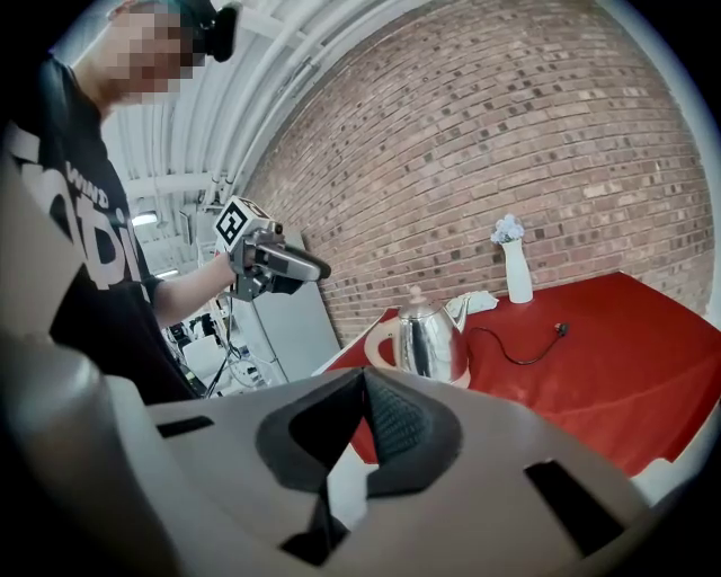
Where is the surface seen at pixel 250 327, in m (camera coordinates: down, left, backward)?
(0.284, 0.728, -0.972)

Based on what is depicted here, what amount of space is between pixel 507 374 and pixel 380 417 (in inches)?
15.23

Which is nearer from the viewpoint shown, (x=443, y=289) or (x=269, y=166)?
(x=443, y=289)

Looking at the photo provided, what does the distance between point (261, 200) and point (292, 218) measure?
0.68 m

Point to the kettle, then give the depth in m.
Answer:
[425,337], 0.306 m

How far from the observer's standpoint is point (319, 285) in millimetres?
1386

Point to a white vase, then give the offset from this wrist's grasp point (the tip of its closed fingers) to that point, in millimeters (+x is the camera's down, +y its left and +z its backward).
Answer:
[516, 266], offset (-118, -589, -406)

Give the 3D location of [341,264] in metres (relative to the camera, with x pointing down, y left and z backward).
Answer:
(-0.135, 0.144, -1.169)

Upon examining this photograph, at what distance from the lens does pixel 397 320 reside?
345mm

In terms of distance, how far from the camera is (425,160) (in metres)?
0.68

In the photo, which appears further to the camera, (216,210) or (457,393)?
(216,210)

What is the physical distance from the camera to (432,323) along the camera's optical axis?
30.6 centimetres

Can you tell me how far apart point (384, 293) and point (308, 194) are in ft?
3.08

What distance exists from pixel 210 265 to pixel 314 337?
1.04 metres

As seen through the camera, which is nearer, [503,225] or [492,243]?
[503,225]

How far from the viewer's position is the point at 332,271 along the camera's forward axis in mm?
1244

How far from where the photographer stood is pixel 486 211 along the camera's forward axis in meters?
0.60

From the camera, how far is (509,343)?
36.8cm

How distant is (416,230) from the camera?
0.81 metres
